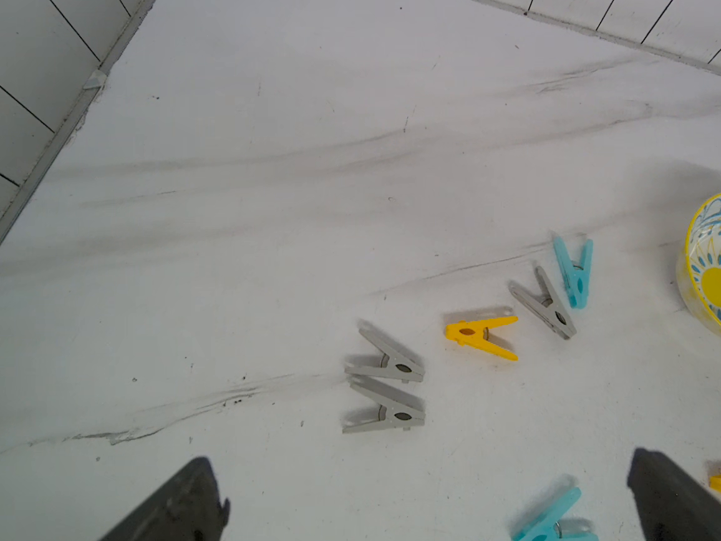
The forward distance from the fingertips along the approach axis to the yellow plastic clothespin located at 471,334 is 7 in.
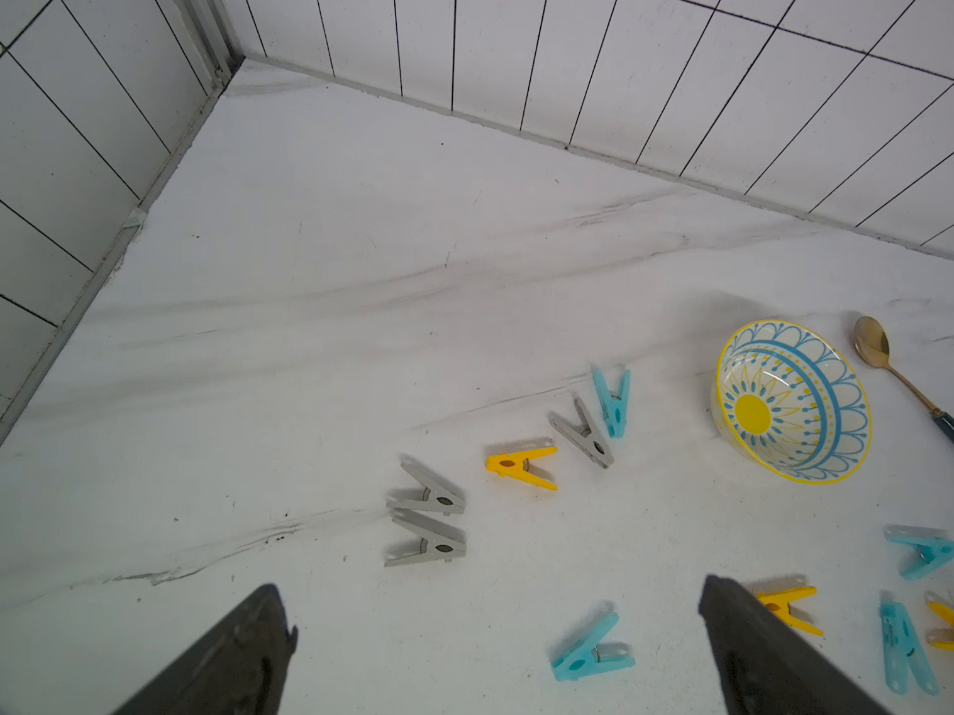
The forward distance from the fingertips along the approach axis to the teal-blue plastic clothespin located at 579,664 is 4 in.
